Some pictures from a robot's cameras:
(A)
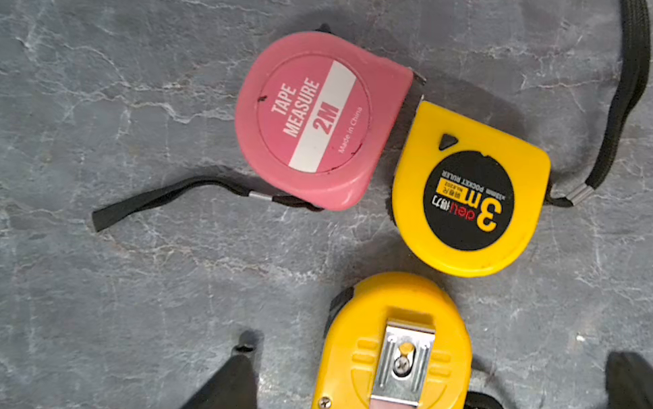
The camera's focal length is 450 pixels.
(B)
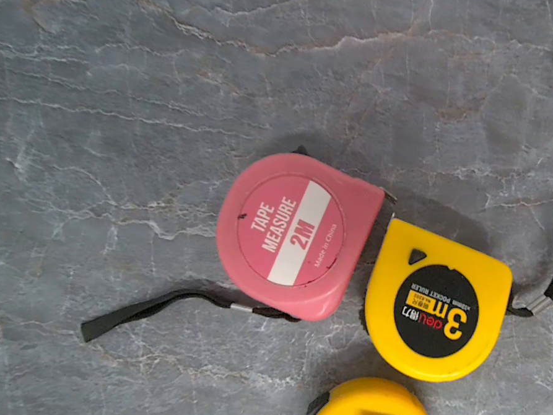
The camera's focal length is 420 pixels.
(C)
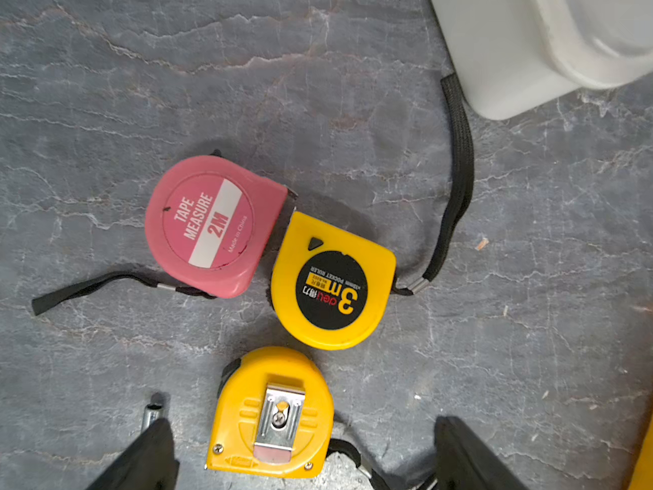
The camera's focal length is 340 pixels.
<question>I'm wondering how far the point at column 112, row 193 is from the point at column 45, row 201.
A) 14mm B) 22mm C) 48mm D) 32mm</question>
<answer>D</answer>
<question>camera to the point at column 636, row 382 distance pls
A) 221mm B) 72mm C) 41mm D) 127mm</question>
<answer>A</answer>
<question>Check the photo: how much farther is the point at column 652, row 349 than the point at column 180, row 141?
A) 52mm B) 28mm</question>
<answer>A</answer>
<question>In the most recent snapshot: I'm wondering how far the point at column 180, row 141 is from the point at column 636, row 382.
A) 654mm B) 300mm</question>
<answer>B</answer>
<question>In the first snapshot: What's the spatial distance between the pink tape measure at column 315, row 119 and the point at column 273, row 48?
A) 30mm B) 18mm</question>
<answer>A</answer>
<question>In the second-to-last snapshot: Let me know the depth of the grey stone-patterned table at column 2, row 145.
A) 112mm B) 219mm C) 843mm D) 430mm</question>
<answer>B</answer>
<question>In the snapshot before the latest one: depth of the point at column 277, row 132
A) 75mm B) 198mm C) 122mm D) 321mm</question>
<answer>B</answer>
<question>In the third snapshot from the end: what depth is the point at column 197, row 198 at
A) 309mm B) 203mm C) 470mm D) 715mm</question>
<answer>B</answer>
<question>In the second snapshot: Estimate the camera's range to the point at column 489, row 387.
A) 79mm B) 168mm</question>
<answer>B</answer>
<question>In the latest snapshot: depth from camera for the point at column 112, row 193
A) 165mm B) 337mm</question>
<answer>A</answer>
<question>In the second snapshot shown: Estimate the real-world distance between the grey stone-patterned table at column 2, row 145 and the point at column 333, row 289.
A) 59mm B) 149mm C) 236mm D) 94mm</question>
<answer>B</answer>
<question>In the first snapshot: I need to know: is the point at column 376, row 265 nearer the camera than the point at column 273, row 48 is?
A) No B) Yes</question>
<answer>A</answer>
